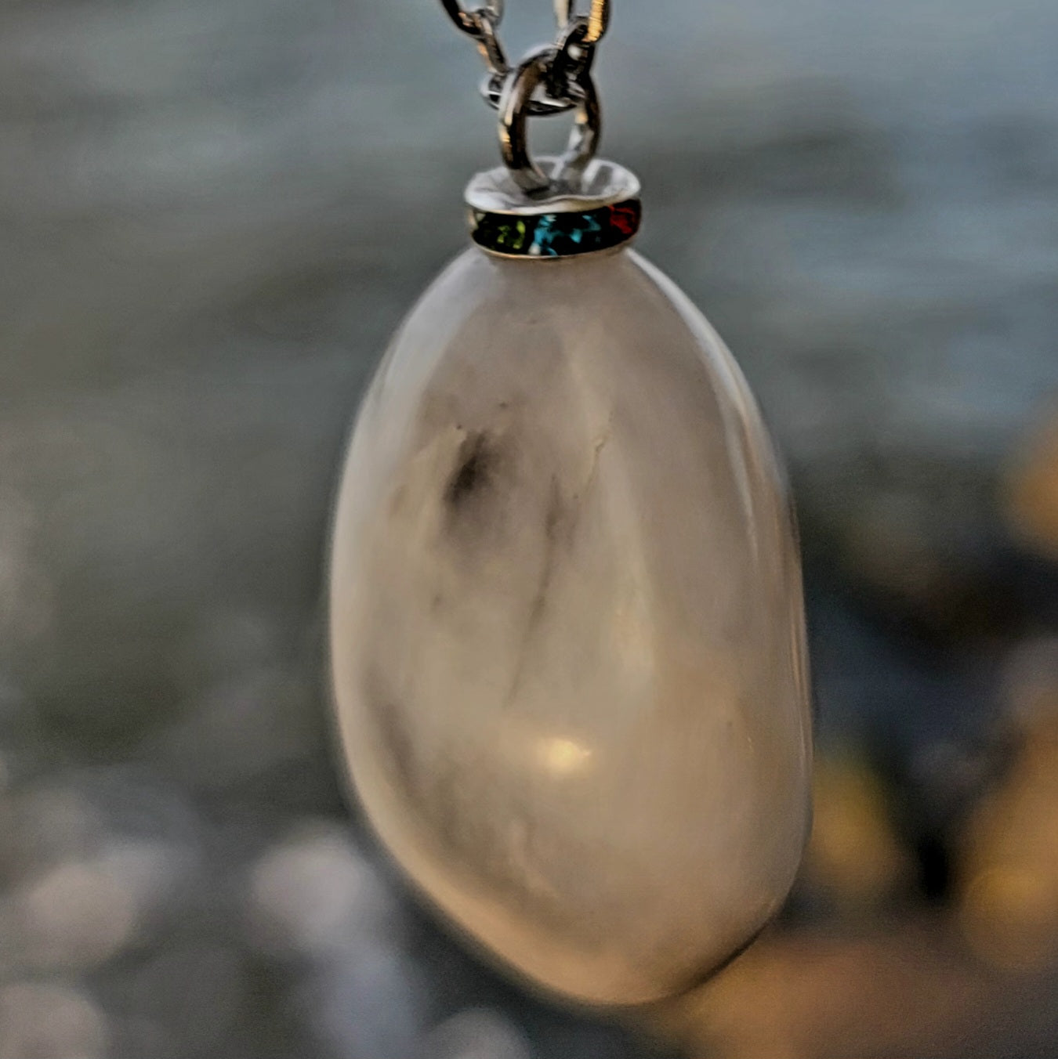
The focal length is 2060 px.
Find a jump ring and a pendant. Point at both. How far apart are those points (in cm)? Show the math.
Jump ring: at (521, 112), depth ≈ 7.2 cm
Pendant: at (572, 598), depth ≈ 7.0 cm
Offset in the image plane ≈ 1.7 cm
Depth offset = 7.2 − 7.0 = 0.2 cm
Distance = √(offset in the image plane² + depth offset²) = √(1.7² + 0.2²) = 1.7 cm
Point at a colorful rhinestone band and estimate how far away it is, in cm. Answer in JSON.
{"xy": [555, 230], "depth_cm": 7.1}
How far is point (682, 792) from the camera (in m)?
0.07
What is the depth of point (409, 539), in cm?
7.3
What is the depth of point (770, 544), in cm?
7.4
